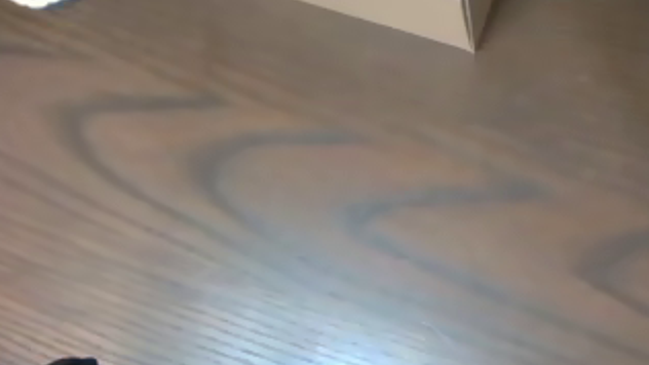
Relative to the camera, the surface at [31, 206] is deeper than the surface at [461, 19] by 128 millimeters.
The distance from the camera to the surface at [224, 54] comes out to 418 millimeters.
The estimated depth of the surface at [107, 74] from the camera is 438 millimeters.
